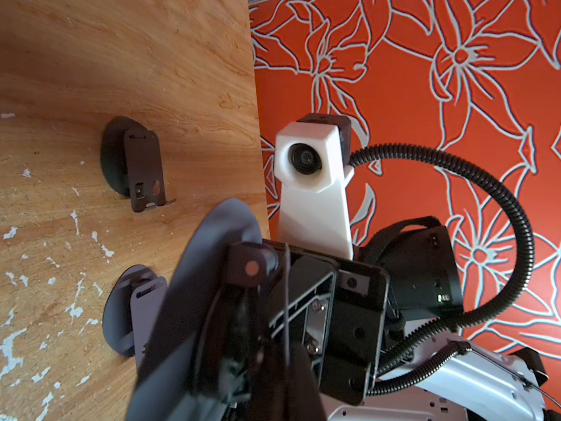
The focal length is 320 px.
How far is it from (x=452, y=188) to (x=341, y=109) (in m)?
0.301

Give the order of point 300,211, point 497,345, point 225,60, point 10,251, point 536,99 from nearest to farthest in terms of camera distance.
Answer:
point 300,211, point 10,251, point 225,60, point 536,99, point 497,345

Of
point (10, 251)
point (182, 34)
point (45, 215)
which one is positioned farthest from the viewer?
point (182, 34)

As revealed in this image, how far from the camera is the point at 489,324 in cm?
70.6

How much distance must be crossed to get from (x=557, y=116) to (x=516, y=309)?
380mm

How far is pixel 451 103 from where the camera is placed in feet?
2.230

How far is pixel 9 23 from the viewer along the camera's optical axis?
0.245 metres

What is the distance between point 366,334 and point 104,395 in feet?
0.874

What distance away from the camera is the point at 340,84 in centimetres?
75.1

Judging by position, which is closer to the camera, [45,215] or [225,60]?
[45,215]

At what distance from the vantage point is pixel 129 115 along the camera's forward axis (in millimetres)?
362

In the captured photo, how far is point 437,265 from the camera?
0.255 meters

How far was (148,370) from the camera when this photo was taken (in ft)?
0.275

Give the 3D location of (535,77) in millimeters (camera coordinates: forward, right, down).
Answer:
(625, 524, -256)

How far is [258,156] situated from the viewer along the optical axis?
2.355 ft

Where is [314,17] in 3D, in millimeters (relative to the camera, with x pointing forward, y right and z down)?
(754, 85, -449)

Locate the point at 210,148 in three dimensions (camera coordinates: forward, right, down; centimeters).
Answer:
(52.5, -11.4, -9.8)

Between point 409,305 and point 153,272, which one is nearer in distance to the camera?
point 409,305

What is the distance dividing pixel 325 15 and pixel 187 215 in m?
0.589

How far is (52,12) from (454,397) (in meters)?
0.536

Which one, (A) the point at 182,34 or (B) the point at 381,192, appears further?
(B) the point at 381,192

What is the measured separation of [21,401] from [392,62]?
0.785 meters

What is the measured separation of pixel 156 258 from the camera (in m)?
0.395
